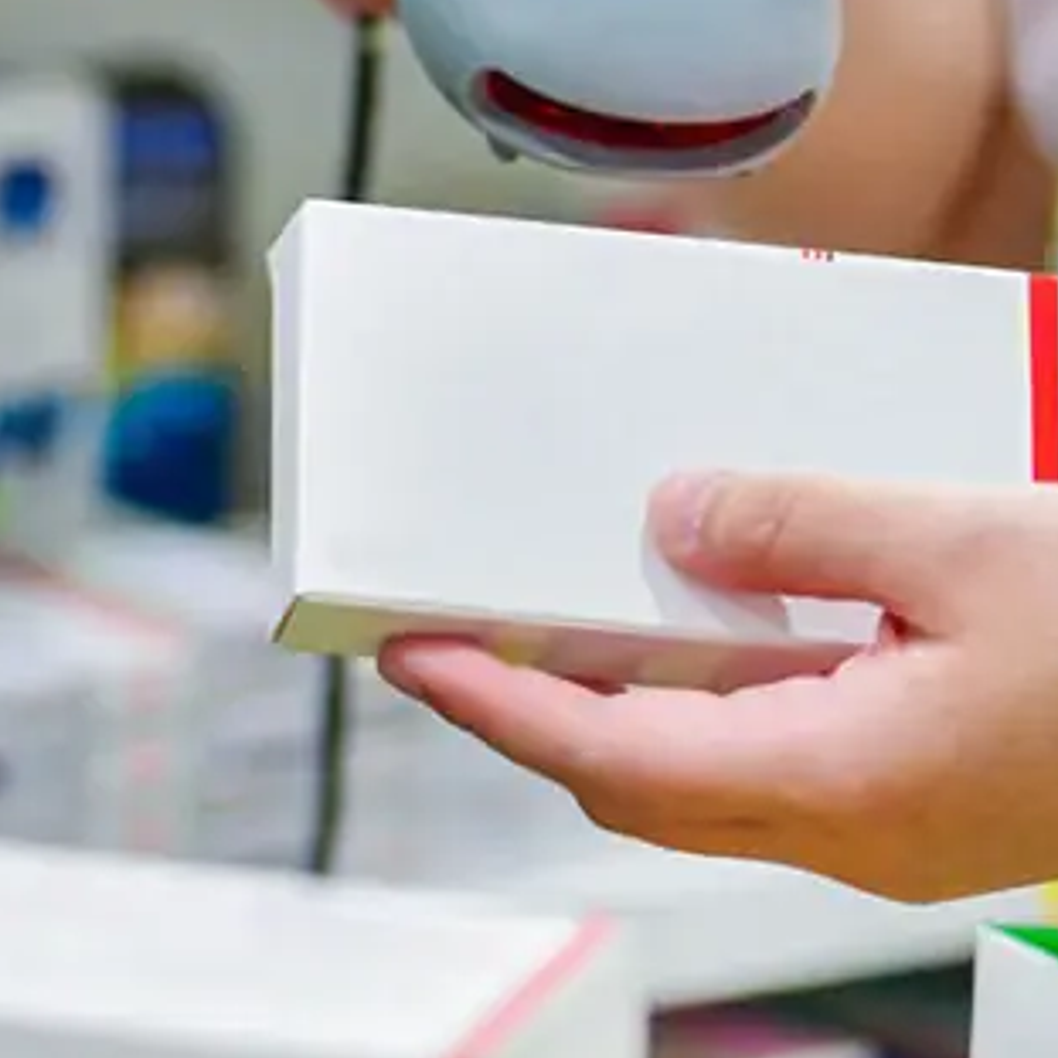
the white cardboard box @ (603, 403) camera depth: 1.25 m
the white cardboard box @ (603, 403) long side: 0.14 m
